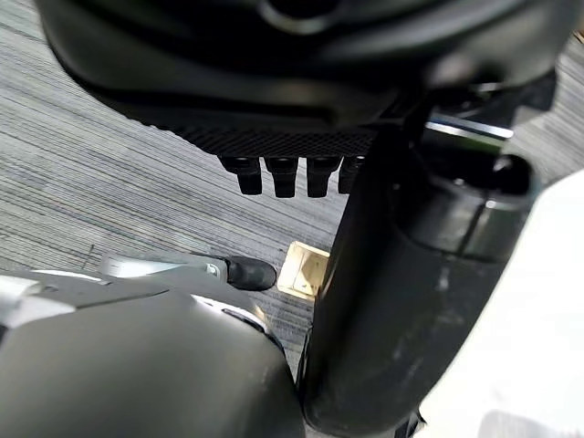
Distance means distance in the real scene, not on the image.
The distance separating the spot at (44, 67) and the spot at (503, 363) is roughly 36.0 inches.
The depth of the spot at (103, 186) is 21.5 inches.
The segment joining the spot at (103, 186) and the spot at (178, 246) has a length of 7.3 inches.
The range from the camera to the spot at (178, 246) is 22.3 inches.
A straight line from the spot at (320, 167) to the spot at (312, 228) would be 20.1 inches long.
